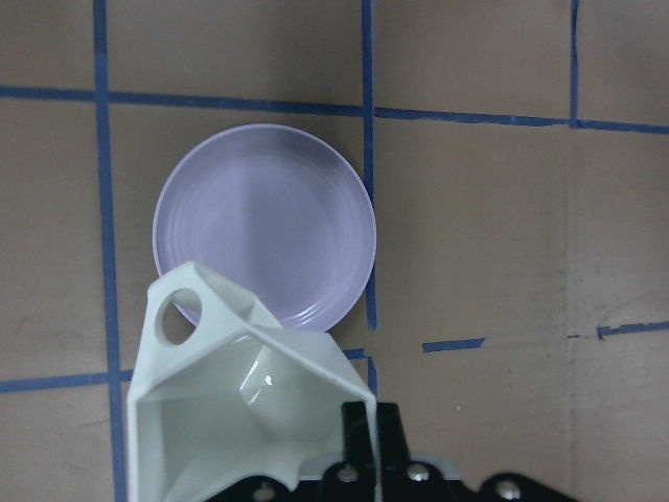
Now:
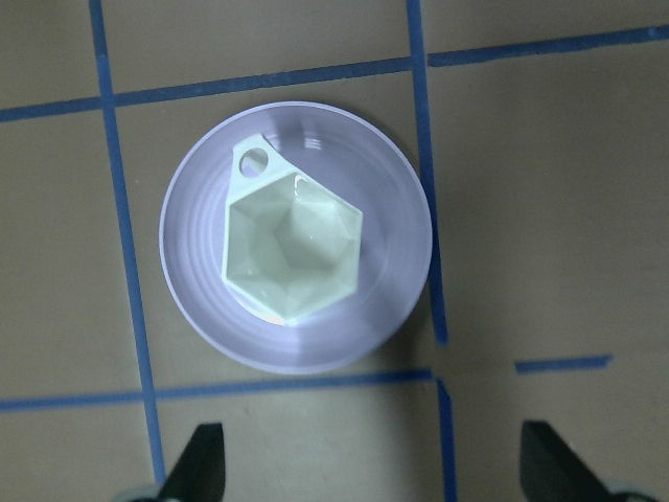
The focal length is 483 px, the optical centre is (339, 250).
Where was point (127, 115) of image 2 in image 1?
[119, 112]
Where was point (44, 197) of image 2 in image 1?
[18, 176]
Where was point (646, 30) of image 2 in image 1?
[510, 117]
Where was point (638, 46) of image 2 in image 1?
[505, 126]
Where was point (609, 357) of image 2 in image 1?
[482, 340]
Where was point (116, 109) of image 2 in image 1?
[109, 105]
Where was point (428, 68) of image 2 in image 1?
[374, 117]
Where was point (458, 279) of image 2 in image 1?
[386, 278]
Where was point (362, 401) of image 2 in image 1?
hidden
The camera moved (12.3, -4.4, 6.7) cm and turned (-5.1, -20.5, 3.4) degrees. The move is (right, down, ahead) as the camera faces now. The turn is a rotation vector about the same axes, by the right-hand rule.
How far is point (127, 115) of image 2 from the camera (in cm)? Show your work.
Match in image 1: (119, 112)
Lens distortion: small
Corrected for the turn = (119, 112) rotated by (5.1, 20.5, -3.4) degrees = (294, 87)
Shift in x = 294 − 127 = 167 px
Pixels from centre = 294 − 339 = -45 px
Depth = (focal length × move right − pixels from centre × move ahead) / shift = (483 × 12.3 − (-45) × 6.7) / 167 = (5940.9 − (-301.5)) / 167 = 6242.4 / 167 = 37.4 cm
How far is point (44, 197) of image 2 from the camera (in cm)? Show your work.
Match in image 1: (18, 176)
Lens distortion: small
Corrected for the turn = (18, 176) rotated by (5.1, 20.5, -3.4) degrees = (220, 157)
Shift in x = 220 − 44 = 176 px
Pixels from centre = 220 − 339 = -119 px
Depth = (focal length × move right − pixels from centre × move ahead) / shift = (483 × 12.3 − (-119) × 6.7) / 176 = (5940.9 − (-797.3)) / 176 = 6738.2 / 176 = 38.3 cm
